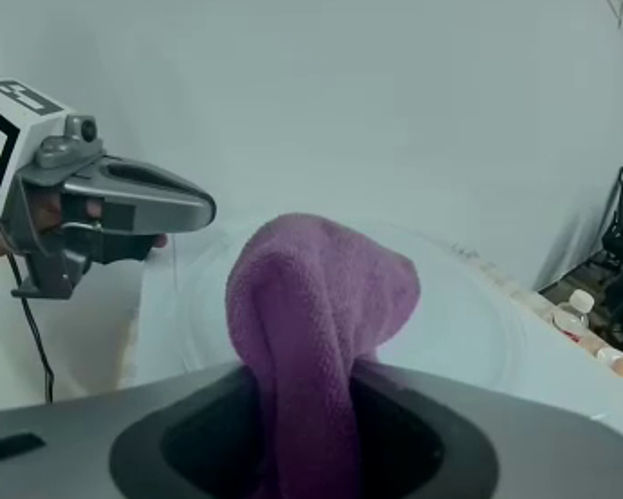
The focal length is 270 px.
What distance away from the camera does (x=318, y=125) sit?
57.0 cm

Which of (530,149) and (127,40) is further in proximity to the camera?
(530,149)

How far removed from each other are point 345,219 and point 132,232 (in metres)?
0.60

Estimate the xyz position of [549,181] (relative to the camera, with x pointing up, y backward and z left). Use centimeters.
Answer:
(33.1, -112.9, -124.3)

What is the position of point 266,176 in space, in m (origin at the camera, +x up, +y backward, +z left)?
(0.161, -0.580, 0.100)

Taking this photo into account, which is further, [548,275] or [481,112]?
[548,275]

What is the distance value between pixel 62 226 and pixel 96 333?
2.297ft

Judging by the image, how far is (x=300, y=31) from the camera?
453mm

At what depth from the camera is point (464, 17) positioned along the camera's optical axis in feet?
1.81

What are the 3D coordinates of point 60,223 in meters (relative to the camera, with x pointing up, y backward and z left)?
(0.016, -0.155, 0.183)

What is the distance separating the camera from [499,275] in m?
0.69

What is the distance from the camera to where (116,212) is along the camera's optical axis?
160 mm

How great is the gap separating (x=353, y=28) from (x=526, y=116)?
0.84 m

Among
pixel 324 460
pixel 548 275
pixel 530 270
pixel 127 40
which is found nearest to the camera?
pixel 324 460

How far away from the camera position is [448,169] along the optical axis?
792 mm

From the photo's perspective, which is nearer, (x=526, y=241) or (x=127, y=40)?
(x=127, y=40)

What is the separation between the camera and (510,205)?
104.9 centimetres

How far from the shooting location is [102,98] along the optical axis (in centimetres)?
37.4

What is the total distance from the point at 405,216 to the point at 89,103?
0.83 metres

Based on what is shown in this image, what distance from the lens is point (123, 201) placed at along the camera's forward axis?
15.9cm

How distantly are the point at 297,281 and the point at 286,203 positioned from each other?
1.856ft

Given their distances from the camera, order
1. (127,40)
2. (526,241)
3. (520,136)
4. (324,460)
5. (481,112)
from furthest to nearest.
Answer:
(526,241), (520,136), (481,112), (127,40), (324,460)

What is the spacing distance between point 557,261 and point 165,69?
8.275 feet
